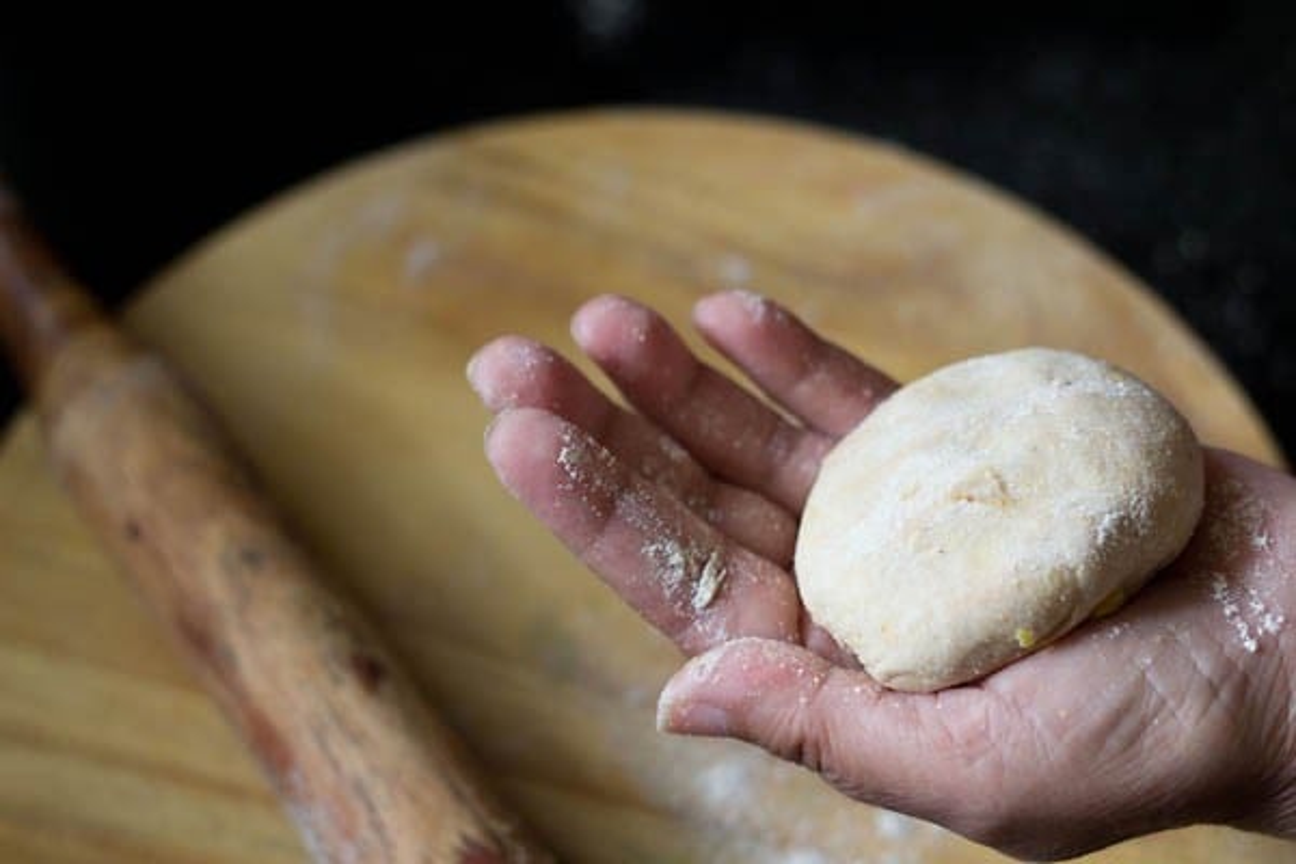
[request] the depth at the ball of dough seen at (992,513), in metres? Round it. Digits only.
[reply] 0.36
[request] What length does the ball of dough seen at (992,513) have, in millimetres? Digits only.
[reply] 72
